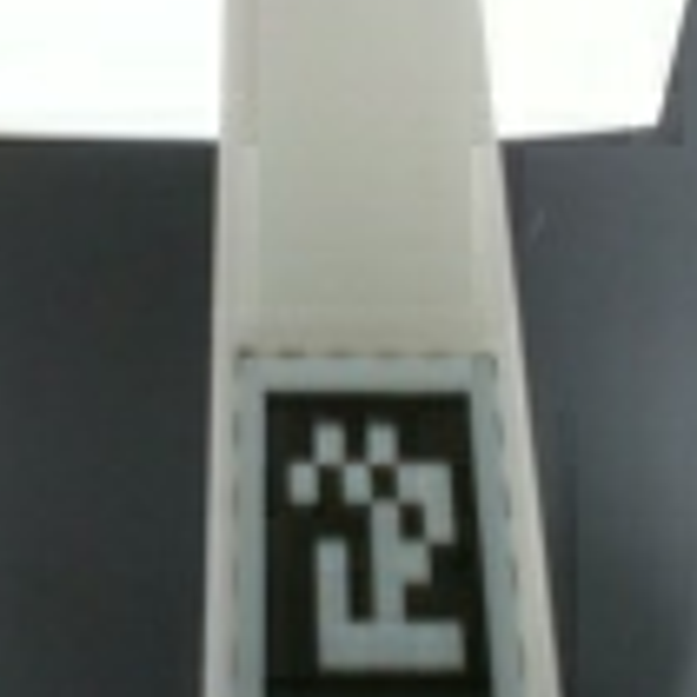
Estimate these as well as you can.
In this image, the depth of the spot at (527, 23) is roughly 185 millimetres.
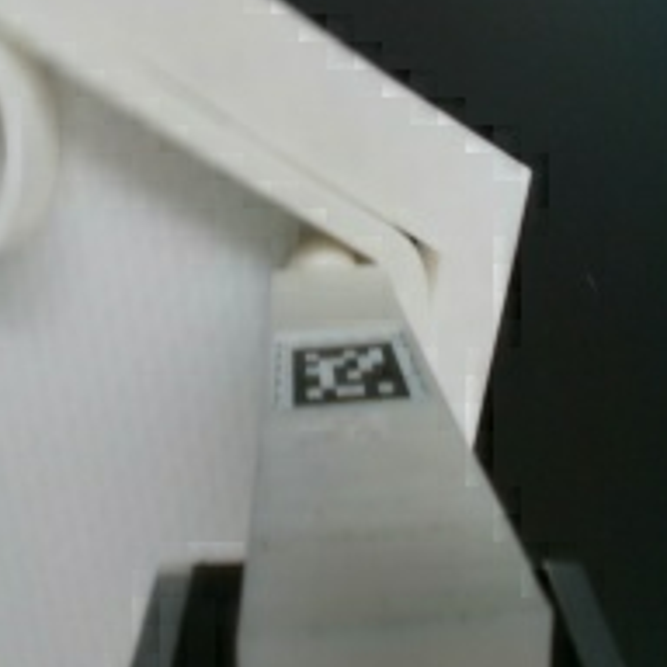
In this image, the depth of the spot at (116, 637) is roughly 188 millimetres.
